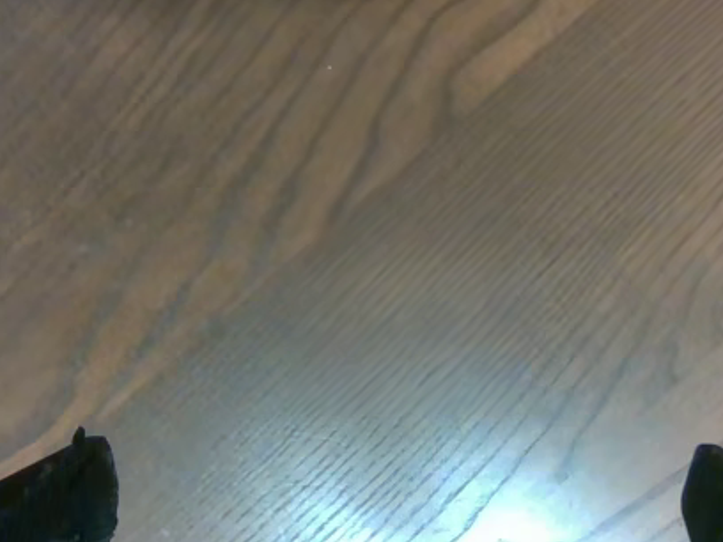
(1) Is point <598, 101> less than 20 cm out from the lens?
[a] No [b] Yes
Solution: a
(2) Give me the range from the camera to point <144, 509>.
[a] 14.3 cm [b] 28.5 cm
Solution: b
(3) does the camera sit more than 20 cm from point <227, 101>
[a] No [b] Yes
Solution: b
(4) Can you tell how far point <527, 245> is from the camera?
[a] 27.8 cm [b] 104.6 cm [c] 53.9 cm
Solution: a
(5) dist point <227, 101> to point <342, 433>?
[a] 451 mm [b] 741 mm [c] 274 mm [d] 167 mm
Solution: d
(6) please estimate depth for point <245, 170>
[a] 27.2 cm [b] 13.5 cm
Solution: a
